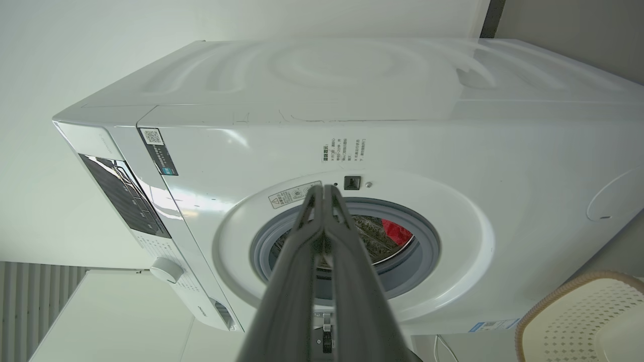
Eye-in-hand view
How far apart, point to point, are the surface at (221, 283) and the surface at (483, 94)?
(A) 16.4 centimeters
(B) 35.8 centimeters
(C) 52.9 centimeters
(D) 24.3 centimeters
C
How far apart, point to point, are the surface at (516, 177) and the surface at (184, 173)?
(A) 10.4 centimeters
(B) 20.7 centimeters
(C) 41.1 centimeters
C
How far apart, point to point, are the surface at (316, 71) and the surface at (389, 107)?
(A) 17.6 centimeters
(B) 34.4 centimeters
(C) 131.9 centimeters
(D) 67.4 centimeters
A
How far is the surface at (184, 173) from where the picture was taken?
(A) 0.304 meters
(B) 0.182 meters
A
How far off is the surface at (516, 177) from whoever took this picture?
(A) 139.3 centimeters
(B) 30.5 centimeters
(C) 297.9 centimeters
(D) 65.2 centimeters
B
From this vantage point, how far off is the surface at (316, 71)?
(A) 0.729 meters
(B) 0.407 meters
B
